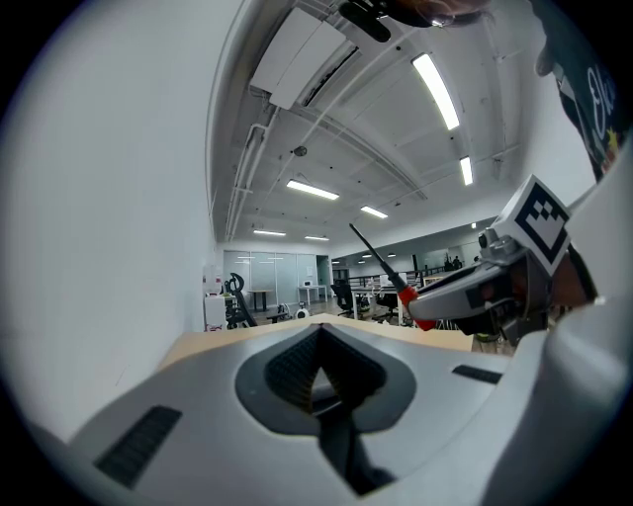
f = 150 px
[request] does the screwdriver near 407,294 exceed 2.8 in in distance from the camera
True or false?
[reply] true
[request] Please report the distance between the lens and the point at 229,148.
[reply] 2.049 m
